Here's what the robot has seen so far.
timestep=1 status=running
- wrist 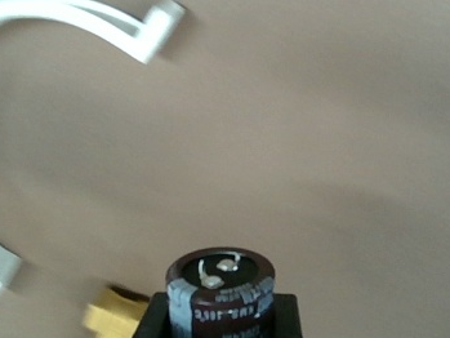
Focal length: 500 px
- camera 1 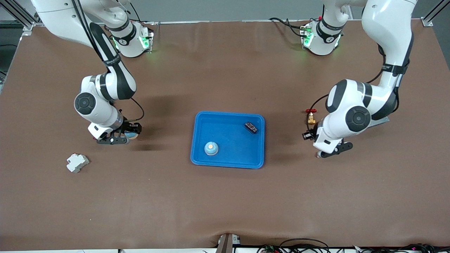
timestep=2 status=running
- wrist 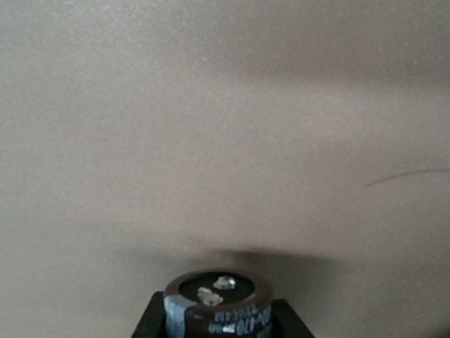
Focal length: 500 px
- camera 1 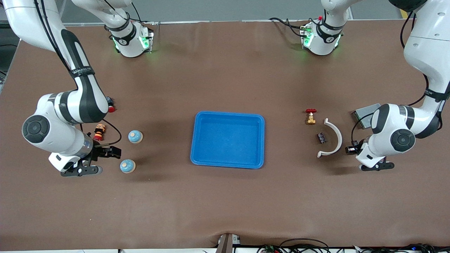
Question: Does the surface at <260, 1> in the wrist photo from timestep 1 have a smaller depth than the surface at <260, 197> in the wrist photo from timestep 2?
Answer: nope

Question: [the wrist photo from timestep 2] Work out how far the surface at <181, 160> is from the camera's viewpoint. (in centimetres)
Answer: about 16 cm

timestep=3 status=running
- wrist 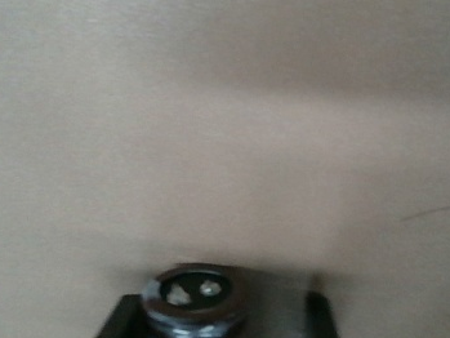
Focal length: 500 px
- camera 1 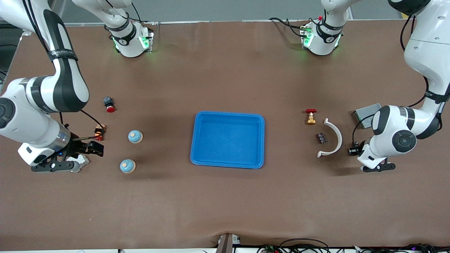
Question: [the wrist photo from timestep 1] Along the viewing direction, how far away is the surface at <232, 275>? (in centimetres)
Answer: about 14 cm

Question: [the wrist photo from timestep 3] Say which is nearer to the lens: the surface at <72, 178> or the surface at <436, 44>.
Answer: the surface at <436, 44>

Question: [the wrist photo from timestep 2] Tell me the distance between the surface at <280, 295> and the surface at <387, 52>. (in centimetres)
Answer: about 9 cm

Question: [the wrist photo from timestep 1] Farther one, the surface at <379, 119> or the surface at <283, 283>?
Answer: the surface at <283, 283>

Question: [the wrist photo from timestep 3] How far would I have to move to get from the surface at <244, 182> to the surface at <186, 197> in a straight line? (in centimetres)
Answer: about 2 cm

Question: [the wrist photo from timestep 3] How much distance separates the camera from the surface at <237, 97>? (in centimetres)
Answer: about 14 cm

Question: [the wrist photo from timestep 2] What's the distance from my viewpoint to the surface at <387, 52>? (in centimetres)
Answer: about 14 cm

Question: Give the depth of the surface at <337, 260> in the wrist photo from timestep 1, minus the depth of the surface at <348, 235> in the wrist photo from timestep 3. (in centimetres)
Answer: 13 cm

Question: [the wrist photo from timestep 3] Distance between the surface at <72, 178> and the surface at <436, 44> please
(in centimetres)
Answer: about 11 cm

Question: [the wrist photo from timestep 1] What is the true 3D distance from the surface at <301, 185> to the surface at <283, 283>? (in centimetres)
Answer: about 6 cm

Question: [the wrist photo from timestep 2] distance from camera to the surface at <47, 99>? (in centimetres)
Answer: about 16 cm

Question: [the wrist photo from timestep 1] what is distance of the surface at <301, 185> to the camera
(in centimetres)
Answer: about 26 cm

